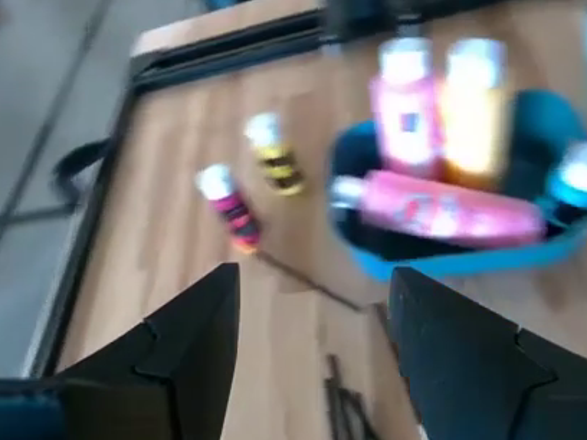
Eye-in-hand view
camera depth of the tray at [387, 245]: 41.6 centimetres
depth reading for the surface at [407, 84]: 36.0 centimetres
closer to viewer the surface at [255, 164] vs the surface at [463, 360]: the surface at [463, 360]
